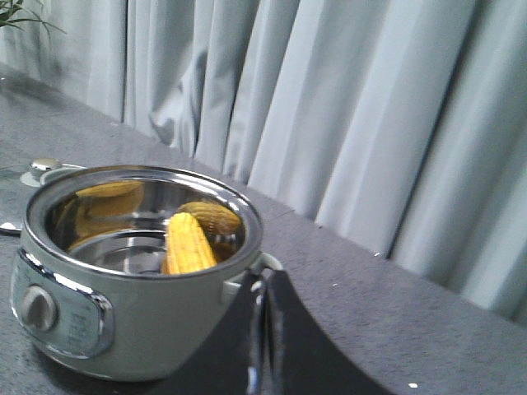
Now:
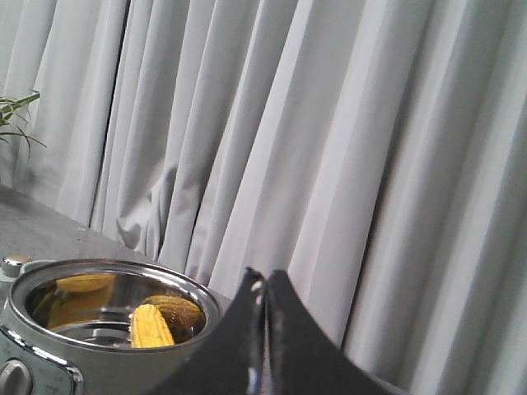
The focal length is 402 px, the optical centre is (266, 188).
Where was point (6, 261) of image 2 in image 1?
[34, 165]
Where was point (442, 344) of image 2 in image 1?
[512, 249]
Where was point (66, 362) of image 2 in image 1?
[91, 290]
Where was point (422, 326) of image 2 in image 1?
[489, 228]
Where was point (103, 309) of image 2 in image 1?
[136, 214]
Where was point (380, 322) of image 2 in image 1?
[440, 224]
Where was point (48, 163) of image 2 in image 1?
[72, 52]
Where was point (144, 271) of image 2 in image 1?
[176, 177]
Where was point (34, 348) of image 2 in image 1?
[55, 275]
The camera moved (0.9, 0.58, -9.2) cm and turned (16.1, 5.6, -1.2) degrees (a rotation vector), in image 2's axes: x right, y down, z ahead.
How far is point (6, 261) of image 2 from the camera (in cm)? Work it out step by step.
Same point in image 1: (34, 165)
Lens distortion: small
Corrected for the turn = (34, 165) rotated by (-16.1, -5.6, 1.2) degrees = (-29, 276)
Shift in x = -29 - 6 = -35 px
Pixels from centre = -29 - 266 = -295 px
Depth = (focal length × move right - pixels from centre × move ahead) / shift = (402 × 0.9 - (-295) × (-9.2)) / (-35) = (361.8 - 2714) / (-35) = -2352.2 / (-35) = 67.2 cm
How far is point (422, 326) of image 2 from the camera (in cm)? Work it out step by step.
Same point in image 1: (489, 228)
Lens distortion: small
Corrected for the turn = (489, 228) rotated by (-16.1, -5.6, 1.2) degrees = (451, 348)
Shift in x = 451 - 422 = 29 px
Pixels from centre = 451 - 266 = 185 px
Depth = (focal length × move right - pixels from centre × move ahead) / shift = (402 × 0.9 - 185 × (-9.2)) / 29 = (361.8 - (-1702)) / 29 = 2063.8 / 29 = 71.2 cm
